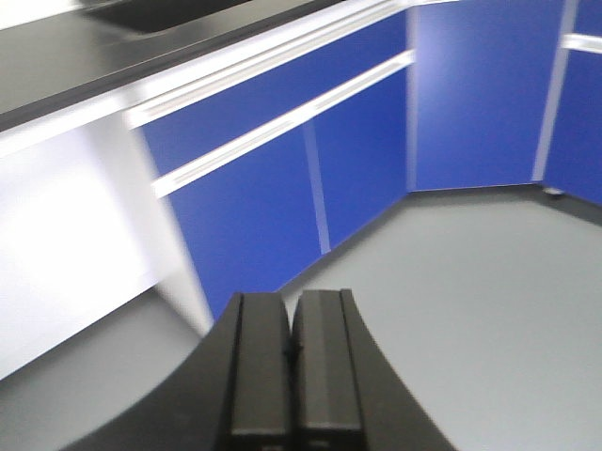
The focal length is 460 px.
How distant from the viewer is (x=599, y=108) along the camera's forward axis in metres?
1.20

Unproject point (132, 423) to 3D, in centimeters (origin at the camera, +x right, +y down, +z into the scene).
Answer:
(-2.3, 3.2, 6.9)

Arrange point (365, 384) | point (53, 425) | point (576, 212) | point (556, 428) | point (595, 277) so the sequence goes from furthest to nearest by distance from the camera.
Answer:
1. point (576, 212)
2. point (595, 277)
3. point (53, 425)
4. point (556, 428)
5. point (365, 384)

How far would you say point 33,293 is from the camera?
1.10m

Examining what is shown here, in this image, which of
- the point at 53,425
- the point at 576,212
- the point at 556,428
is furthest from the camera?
the point at 576,212

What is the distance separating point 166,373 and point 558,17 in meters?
1.31

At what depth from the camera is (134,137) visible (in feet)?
2.55

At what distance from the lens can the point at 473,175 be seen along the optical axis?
55.96 inches

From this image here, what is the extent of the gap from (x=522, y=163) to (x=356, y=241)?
0.55m

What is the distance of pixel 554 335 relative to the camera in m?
1.06

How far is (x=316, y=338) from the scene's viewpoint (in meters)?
0.10

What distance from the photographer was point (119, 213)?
116.8 cm

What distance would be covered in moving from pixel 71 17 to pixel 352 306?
1200 millimetres

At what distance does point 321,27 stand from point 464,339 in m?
0.77

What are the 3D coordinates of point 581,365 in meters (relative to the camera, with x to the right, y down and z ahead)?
(0.620, 0.338, 0.991)

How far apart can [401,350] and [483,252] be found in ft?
1.32

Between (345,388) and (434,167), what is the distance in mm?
1399

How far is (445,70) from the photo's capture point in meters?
1.23

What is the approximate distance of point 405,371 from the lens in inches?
41.23

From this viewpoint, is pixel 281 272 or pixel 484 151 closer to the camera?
pixel 281 272

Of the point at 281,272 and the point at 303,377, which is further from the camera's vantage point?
the point at 281,272

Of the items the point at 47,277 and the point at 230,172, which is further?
the point at 47,277

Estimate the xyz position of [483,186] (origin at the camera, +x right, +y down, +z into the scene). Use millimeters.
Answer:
(602, -62, 1445)
